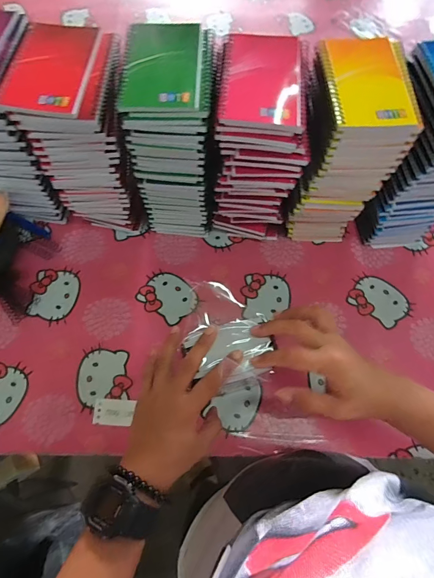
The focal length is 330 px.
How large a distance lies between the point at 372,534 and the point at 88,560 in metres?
0.215

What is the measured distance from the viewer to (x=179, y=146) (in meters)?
0.377

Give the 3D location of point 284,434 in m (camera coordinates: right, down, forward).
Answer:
(0.089, 0.194, 0.441)

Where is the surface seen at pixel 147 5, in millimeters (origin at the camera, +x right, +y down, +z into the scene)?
(-161, -656, 767)

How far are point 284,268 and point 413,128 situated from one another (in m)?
0.243

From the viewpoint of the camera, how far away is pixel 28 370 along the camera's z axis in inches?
18.16

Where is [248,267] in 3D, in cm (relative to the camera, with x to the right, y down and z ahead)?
(5.0, -3.4, 52.3)

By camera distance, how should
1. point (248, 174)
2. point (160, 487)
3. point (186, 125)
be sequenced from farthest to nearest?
point (248, 174) > point (186, 125) > point (160, 487)

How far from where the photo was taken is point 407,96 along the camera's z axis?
0.348 m

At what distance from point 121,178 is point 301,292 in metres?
0.303

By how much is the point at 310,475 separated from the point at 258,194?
339mm

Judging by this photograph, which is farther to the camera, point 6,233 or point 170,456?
point 6,233

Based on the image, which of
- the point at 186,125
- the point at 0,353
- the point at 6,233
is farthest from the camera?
the point at 6,233

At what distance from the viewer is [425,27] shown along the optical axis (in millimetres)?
765

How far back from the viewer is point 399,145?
0.362 meters

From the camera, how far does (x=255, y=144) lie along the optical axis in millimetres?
362

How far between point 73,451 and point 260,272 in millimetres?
358

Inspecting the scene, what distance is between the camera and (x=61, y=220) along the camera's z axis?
1.765 ft

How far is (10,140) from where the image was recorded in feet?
1.328

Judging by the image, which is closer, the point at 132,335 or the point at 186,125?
the point at 186,125

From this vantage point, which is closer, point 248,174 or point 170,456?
point 170,456

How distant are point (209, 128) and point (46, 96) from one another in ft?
0.550

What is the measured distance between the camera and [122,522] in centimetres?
27.0
